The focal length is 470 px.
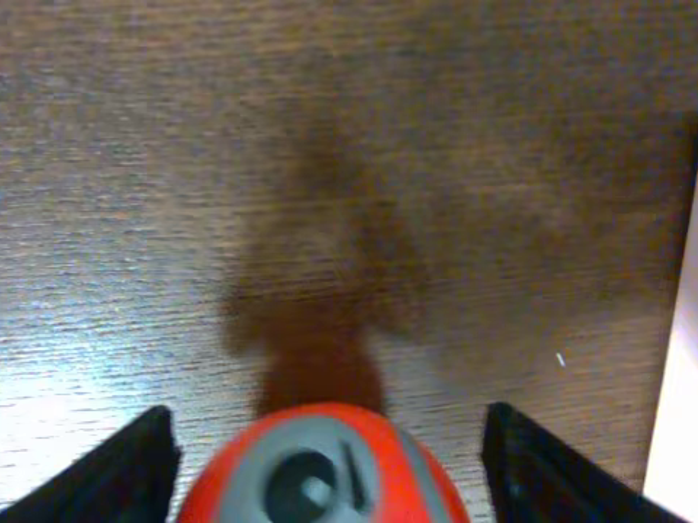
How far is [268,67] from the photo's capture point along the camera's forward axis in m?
0.090

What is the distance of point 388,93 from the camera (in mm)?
93

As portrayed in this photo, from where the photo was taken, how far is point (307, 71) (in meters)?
0.091

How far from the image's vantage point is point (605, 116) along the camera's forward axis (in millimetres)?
97

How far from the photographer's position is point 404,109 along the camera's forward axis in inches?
3.70

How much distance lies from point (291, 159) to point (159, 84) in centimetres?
2.9

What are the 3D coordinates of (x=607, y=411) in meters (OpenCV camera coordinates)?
(0.066, 0.038, 0.122)

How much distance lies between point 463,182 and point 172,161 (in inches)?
2.37

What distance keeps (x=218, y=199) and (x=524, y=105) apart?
0.213 feet

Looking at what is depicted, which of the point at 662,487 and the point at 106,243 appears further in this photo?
the point at 662,487

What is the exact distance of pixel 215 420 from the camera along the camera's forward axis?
11.6 centimetres

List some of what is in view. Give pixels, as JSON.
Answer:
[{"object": "ball", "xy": [322, 468]}]

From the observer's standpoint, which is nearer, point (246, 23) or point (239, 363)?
point (246, 23)

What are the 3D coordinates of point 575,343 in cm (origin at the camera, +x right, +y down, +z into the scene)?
(5.4, 2.0, 11.4)

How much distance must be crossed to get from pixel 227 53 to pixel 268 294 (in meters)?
0.050

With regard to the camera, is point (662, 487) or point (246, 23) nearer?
point (246, 23)

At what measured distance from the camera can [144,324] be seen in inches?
4.19

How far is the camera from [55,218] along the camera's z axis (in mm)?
97
